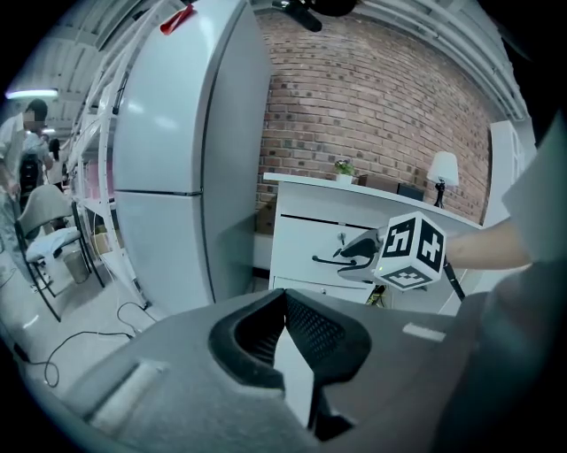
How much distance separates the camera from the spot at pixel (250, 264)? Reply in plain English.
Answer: The z-distance from the camera to the spot at pixel (250, 264) is 36.3 inches.
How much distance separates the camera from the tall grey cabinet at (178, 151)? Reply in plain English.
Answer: The z-distance from the camera to the tall grey cabinet at (178, 151) is 9.8 inches.
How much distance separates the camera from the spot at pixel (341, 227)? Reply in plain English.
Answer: The z-distance from the camera to the spot at pixel (341, 227) is 12.4 inches.
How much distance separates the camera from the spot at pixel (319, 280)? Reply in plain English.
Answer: The z-distance from the camera to the spot at pixel (319, 280) is 14.5 inches.
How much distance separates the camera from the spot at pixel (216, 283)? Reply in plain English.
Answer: The z-distance from the camera to the spot at pixel (216, 283) is 18.0 inches.
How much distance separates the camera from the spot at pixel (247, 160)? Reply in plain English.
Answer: The z-distance from the camera to the spot at pixel (247, 160) is 23.6 inches.
